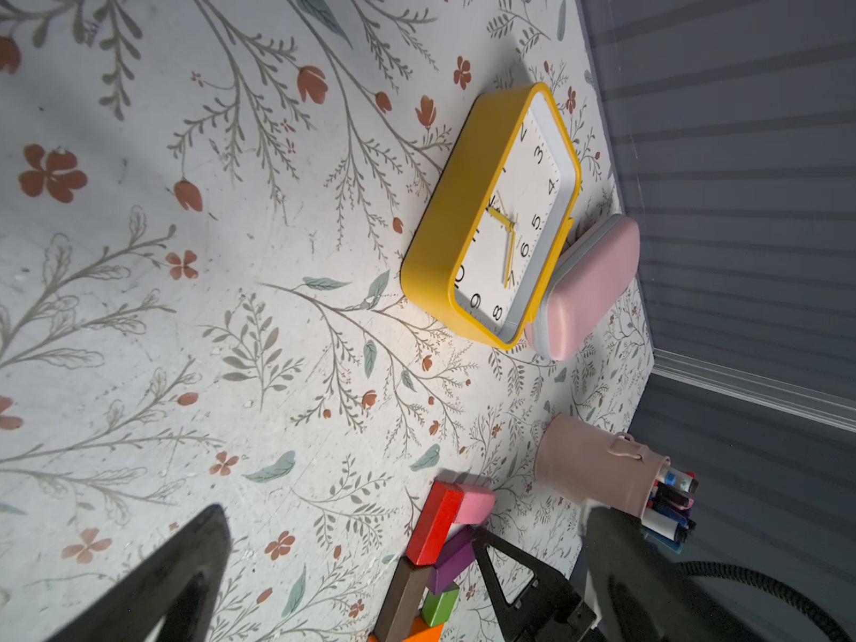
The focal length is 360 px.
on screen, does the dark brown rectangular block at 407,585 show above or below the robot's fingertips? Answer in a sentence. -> In the picture, the dark brown rectangular block at 407,585 is below the robot's fingertips.
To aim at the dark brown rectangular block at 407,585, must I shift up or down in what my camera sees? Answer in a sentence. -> Move down in the image.
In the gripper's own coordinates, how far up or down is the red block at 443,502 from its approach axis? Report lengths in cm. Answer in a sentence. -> It's 16.6 centimetres down.
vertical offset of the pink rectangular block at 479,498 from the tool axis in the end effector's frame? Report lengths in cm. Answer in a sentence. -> Move 19.2 centimetres down.
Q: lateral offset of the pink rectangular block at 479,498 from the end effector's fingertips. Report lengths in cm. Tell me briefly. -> Around 6.4 centimetres to the right.
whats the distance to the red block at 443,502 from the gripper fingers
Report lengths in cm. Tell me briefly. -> 21.6 centimetres, roughly.
